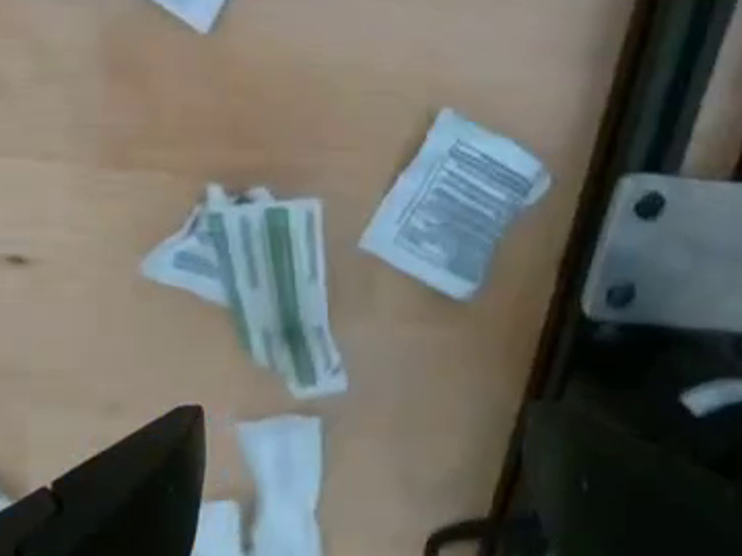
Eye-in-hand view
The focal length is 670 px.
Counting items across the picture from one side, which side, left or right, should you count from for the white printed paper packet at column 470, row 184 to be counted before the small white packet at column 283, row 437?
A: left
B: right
B: right
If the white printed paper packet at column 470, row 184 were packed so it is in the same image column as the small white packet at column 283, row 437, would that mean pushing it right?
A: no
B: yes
A: no
